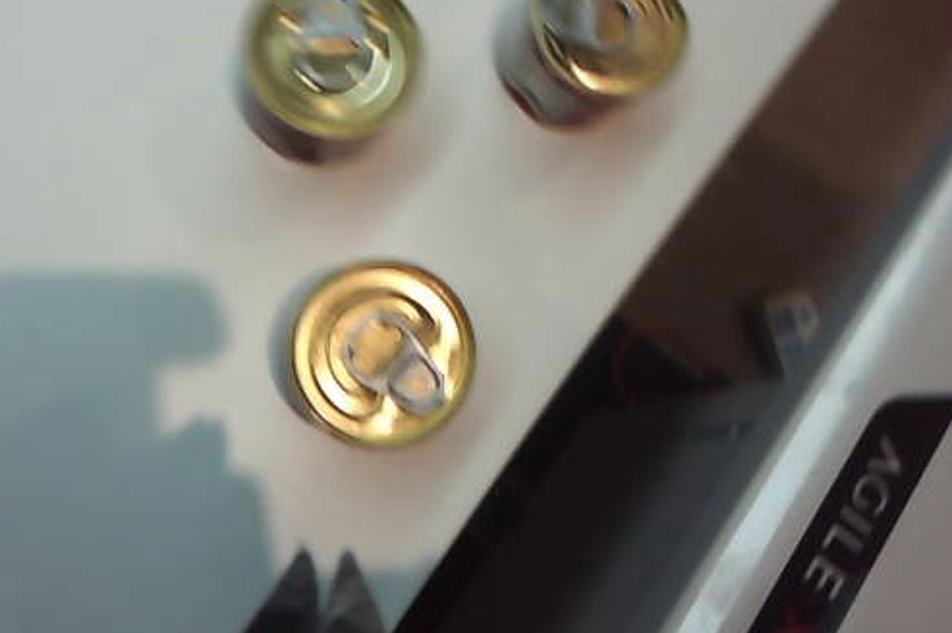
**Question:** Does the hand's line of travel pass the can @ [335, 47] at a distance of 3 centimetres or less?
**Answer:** Yes

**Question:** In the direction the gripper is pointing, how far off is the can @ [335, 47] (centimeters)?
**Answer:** Roughly 19 centimetres

